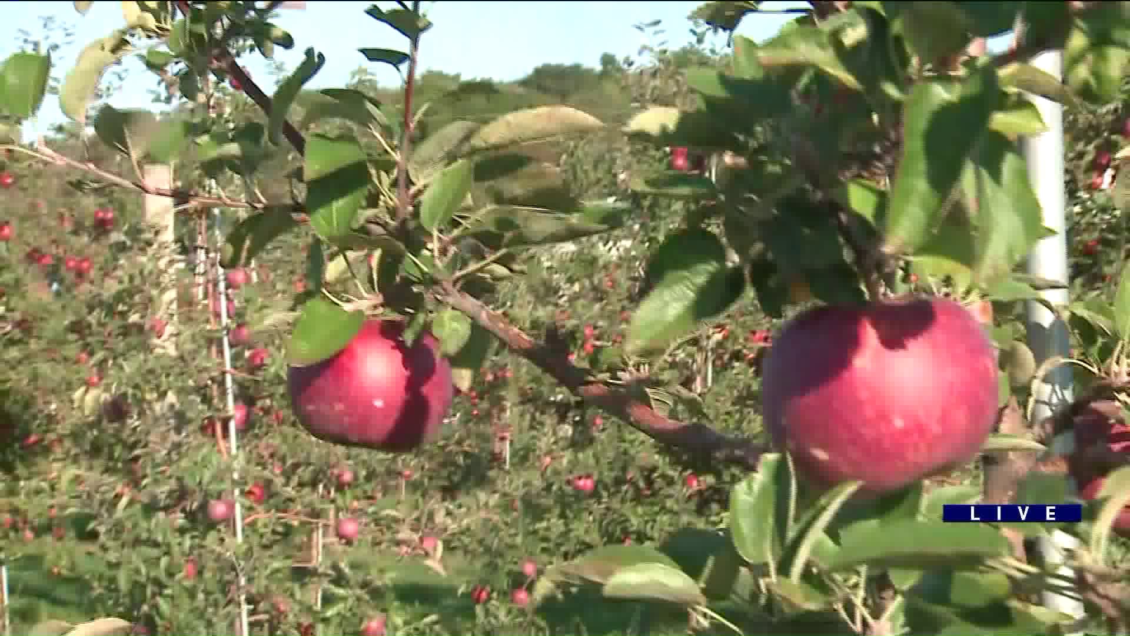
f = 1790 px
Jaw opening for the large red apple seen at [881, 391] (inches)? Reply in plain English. I'd put it at 3.6 inches.
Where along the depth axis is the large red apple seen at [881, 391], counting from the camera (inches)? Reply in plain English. The depth is 27.3 inches.
